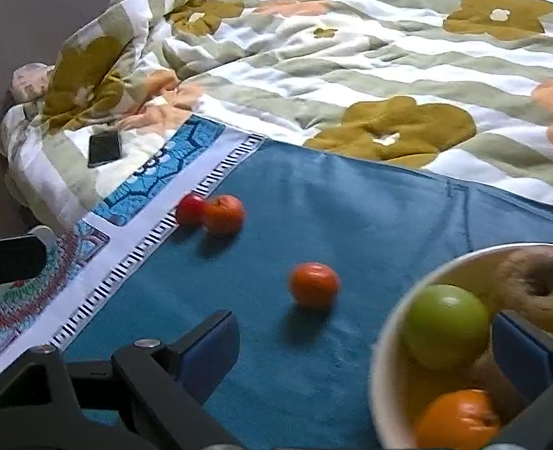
Which one is less deep in the scene, point <121, 133> or point <332, 425>?
Answer: Point <332, 425>.
What depth would a depth sensor at the camera report for point <128, 121>? Roughly is fine.
Answer: 113 centimetres.
I'd like to know which is nearer the camera: point <83, 9> or point <499, 4>.
Answer: Point <499, 4>.
farther from camera: point <113, 49> than point <537, 376>?
Answer: Yes.
Calculate the distance from point <128, 121> to point <121, 133>. Roughly is fine.
Answer: 4 centimetres.
What distance separates point <83, 9> from point <113, 49>? Roughly is fine.
Answer: 40 centimetres.
How far do you reckon point <537, 376> is from point <332, 425>? Roughly is fine.
Answer: 22 centimetres.
